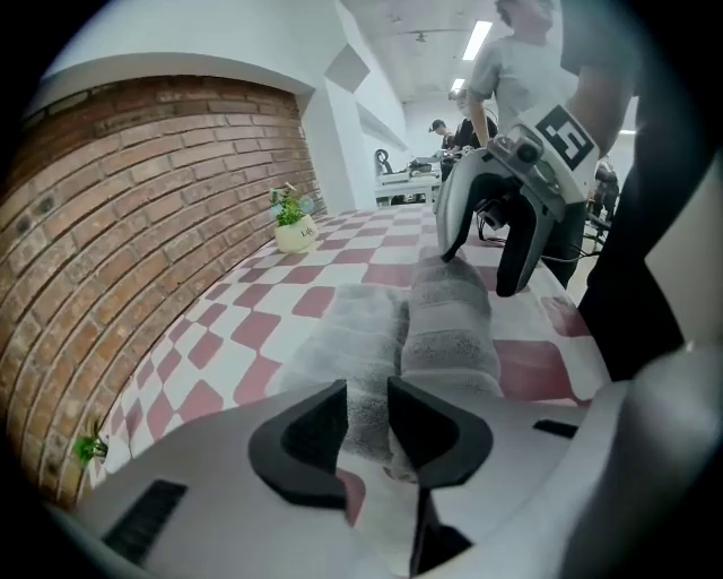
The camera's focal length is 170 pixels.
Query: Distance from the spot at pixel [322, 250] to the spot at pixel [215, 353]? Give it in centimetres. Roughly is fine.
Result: 32 cm
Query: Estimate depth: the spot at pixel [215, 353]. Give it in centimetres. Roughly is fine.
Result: 21 cm
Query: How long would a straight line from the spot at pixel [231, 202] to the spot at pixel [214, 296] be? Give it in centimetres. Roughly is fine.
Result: 33 cm
